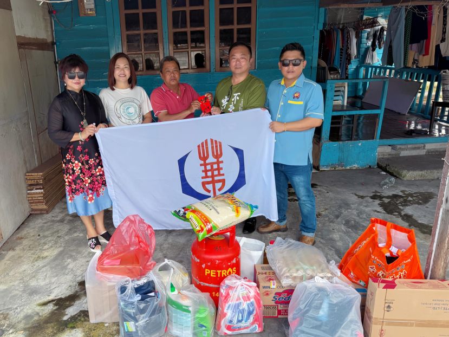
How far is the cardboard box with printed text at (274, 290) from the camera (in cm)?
221.3
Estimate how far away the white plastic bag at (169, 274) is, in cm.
220.9
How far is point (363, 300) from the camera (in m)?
2.150
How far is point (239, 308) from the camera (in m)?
2.055
